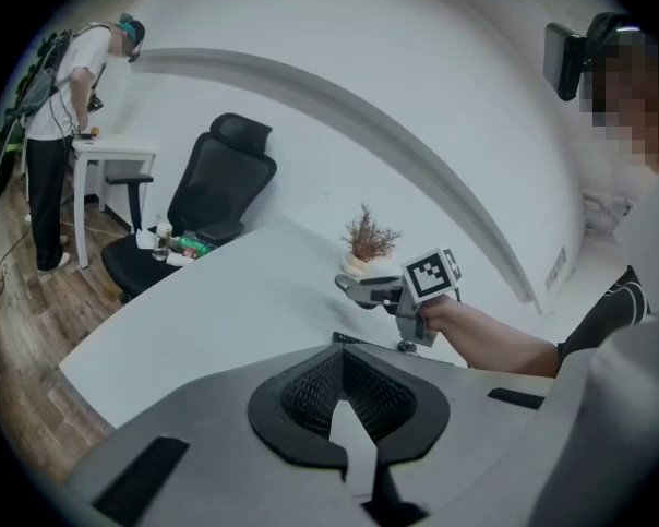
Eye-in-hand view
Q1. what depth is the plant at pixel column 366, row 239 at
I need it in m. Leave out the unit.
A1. 0.624

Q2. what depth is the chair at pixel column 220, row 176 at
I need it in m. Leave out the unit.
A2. 0.724

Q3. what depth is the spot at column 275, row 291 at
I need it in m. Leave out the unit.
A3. 0.349

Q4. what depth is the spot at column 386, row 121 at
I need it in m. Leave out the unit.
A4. 0.654

